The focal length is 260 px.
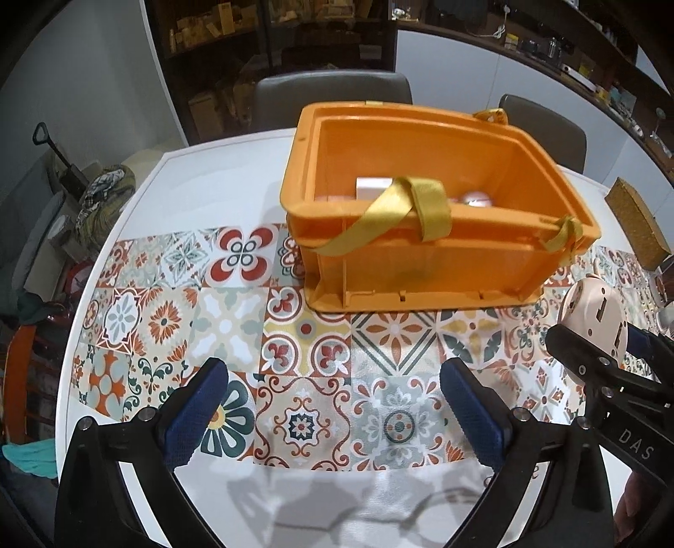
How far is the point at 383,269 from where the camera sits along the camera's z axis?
216 millimetres

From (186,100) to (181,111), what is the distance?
0.220ft

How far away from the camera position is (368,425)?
21.4 centimetres

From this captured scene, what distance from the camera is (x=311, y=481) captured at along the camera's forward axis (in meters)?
0.188

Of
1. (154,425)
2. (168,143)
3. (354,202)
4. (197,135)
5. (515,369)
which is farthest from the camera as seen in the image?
(168,143)

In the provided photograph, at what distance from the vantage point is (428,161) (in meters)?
0.287

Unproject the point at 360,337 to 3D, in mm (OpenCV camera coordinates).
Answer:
(27, 51, 258)

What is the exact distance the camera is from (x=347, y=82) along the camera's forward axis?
0.451 metres

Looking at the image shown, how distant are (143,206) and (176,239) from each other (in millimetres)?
174

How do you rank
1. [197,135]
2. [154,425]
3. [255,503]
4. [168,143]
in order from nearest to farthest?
[154,425] → [255,503] → [197,135] → [168,143]

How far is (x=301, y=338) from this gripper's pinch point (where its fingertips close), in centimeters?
13.4

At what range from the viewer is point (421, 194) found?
137 mm

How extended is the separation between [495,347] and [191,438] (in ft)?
0.942

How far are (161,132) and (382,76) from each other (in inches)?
52.01

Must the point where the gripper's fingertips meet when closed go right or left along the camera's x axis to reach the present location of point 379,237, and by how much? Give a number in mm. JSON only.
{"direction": "right", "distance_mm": 30}

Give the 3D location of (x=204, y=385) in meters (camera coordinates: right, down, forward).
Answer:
(-0.051, 0.038, 0.087)

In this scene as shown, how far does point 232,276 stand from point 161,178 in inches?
14.25

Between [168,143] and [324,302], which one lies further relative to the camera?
[168,143]

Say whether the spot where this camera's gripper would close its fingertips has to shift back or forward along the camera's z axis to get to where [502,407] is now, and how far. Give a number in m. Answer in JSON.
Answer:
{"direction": "back", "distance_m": 0.062}

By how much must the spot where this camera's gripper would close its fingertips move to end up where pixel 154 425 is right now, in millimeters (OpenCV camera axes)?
(-58, 10, -70)

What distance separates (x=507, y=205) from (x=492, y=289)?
14.0 centimetres

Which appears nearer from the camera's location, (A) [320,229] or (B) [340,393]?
(A) [320,229]

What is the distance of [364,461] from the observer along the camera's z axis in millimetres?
197

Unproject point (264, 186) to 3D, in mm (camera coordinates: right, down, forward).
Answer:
(-112, -161, 384)

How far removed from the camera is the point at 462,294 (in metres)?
0.259

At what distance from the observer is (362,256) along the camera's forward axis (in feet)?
0.636

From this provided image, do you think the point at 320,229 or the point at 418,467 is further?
the point at 418,467
